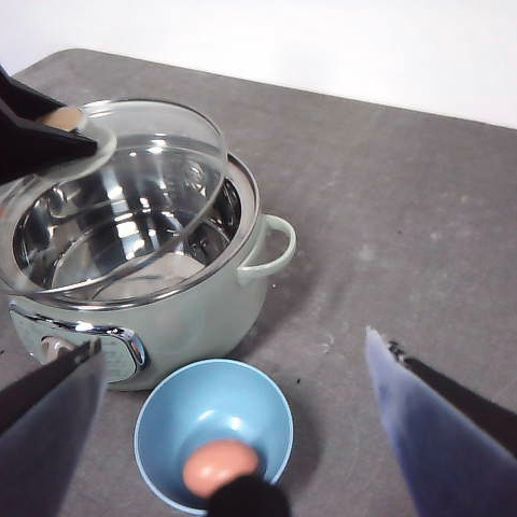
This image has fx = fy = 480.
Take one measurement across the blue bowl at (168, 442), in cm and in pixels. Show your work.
Actual span ≈ 12.1 cm
Opposite edges: (138, 467), (286, 399)
Span in the image = √((286 - 138)² + (467 - 399)²) = 163 px
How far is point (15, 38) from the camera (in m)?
1.068
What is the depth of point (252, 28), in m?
0.807
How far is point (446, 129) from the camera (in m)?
0.726
